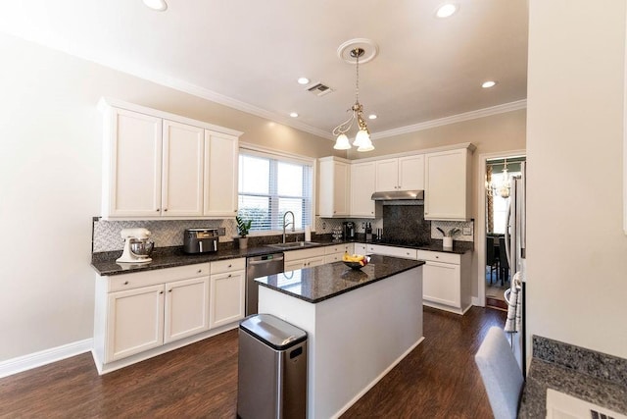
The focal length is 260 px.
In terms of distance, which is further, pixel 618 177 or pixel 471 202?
pixel 471 202

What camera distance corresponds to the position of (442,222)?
436 cm

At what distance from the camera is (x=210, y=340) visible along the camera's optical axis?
2914 mm

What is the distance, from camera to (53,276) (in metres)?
2.47

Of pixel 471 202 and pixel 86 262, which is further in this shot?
pixel 471 202

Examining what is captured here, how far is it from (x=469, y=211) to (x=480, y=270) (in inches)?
36.0

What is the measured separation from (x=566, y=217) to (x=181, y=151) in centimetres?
319

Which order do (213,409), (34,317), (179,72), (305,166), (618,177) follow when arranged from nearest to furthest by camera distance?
(618,177)
(213,409)
(34,317)
(179,72)
(305,166)

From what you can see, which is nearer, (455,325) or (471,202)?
(455,325)

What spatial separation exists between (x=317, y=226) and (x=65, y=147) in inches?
144

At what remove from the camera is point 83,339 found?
104 inches

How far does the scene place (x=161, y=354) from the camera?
261 centimetres

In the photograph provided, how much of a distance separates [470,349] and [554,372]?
2.02 m

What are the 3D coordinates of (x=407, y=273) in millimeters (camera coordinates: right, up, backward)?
(958, -652, -2686)

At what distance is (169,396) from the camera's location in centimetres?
203

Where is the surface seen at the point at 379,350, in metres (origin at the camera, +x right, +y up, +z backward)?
(0.58, -1.23, -2.29)

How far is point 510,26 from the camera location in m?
2.17

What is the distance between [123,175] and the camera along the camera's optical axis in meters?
2.55

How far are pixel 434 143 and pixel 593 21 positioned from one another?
11.7 feet

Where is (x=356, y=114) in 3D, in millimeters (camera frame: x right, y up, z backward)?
(390, 870, -2402)

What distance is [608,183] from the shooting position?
3.34ft

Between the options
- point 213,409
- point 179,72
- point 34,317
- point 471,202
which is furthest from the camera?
point 471,202

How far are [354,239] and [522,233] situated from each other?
372 centimetres
